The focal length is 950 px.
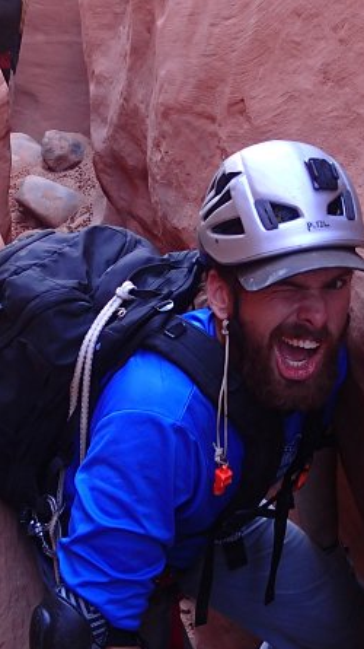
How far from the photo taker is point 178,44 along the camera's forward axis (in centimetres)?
370

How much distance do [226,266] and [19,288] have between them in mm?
538

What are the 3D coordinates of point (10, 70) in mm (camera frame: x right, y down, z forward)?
(-1917, -2846, 10415)

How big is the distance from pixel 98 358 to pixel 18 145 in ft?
24.3

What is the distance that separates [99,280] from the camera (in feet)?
7.87

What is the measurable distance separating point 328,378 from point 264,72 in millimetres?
1208

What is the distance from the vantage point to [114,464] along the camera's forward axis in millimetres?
2103

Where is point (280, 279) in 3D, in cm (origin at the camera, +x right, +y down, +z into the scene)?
(21, -10, 209)

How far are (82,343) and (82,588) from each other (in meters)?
0.56

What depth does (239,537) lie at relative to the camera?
8.71ft

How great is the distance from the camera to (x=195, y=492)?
2235mm

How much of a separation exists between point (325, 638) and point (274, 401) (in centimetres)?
99

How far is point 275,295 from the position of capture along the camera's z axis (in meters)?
2.15

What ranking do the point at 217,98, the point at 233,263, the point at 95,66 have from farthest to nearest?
the point at 95,66 → the point at 217,98 → the point at 233,263

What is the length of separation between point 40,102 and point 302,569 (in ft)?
26.0

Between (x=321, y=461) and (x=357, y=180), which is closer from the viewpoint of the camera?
(x=357, y=180)

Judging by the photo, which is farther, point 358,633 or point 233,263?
point 358,633

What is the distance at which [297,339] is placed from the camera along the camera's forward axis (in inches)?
84.9

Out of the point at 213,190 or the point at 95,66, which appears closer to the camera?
the point at 213,190

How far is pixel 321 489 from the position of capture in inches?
113

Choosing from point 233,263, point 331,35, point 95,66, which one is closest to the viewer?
point 233,263

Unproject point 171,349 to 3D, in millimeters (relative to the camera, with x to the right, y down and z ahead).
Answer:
(-27, 57, 2233)

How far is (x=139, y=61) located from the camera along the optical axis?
449cm
